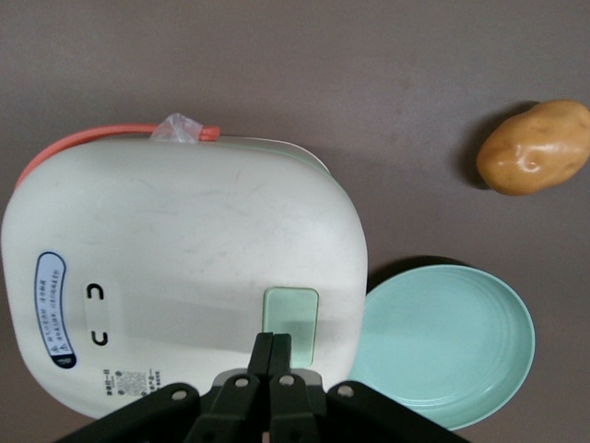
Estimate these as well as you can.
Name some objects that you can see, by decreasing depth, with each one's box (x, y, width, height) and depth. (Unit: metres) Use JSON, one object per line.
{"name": "light green plate", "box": [349, 265, 186, 164], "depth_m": 0.375}
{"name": "yellow potato", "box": [477, 100, 113, 96], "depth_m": 0.273}
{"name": "white rice cooker", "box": [1, 137, 366, 280], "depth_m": 0.163}

